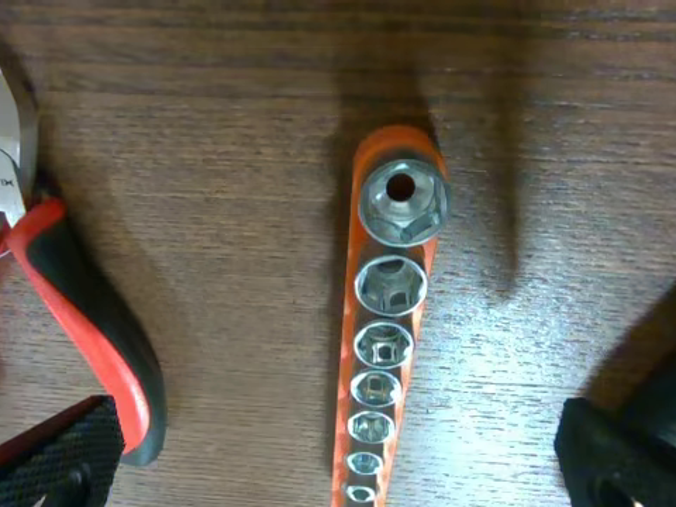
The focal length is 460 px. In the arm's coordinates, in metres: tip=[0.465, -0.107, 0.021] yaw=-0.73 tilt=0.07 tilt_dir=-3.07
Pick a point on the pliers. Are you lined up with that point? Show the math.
Pliers: at (2, 220)
Going straight down, the gripper lands at: (336, 376)
Error right in the image ≈ -0.074 m
Error up in the image ≈ 0.035 m
Image right, in the arm's axes = (cos(yaw), sin(yaw)) = (cos(-0.73), sin(-0.73)) = (0.745, -0.667)
Image up, in the arm's axes = (-sin(yaw), cos(yaw)) = (0.667, 0.745)
Move = error right × image right + error up × image up = -0.074 × (0.745, -0.667) + 0.035 × (0.667, 0.745) = (-0.032, 0.075) m
Target = tip + move = (0.465, -0.107) + (-0.032, 0.075) = (0.433, -0.032) m
Length of the move = √((-0.032)² + 0.075²) = 0.082 m
Lined up (within 0.02 m)? 0.082 ≥ 0.02, so no
